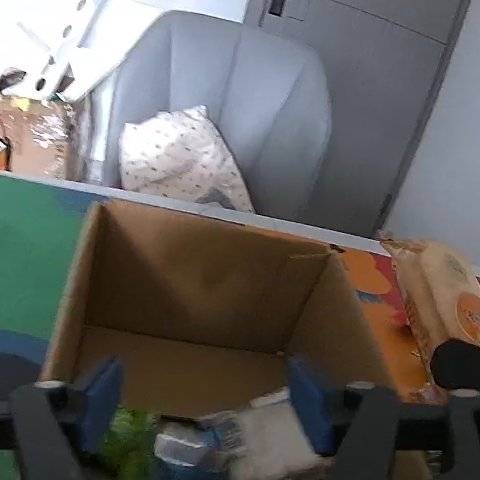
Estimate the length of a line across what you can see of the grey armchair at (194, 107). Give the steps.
Actual span ≈ 46.9 cm
Endpoints: (110, 91), (329, 133)
Span in pixels = sqrt((329 - 110)^2 + (133 - 91)^2) = 223 px
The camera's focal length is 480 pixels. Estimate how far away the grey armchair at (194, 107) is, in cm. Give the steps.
Distance = focal length * actual span / span in pixels = 480 * 46.9 / 223 = 101.0 cm
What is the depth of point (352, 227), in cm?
218.2
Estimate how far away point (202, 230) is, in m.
0.290
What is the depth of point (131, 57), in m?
0.935
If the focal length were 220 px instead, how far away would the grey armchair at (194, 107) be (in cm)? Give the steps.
Distance = focal length * actual span / span in pixels = 220 * 46.9 / 223 = 46.3 cm
